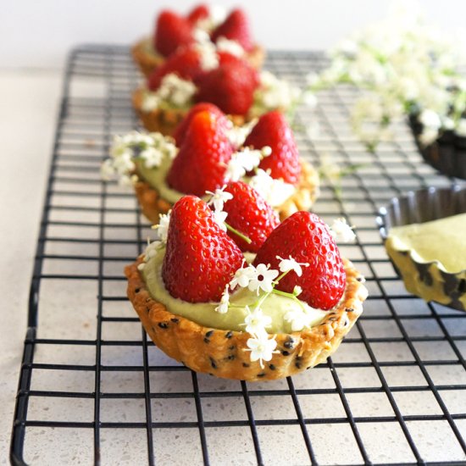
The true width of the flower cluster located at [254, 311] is 28 mm.
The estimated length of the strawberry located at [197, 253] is 36 mm.
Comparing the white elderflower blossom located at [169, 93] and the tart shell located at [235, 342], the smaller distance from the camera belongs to the tart shell.
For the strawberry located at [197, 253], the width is 25 mm.
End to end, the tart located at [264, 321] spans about 79 mm.
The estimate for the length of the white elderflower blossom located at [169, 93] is 27 mm.
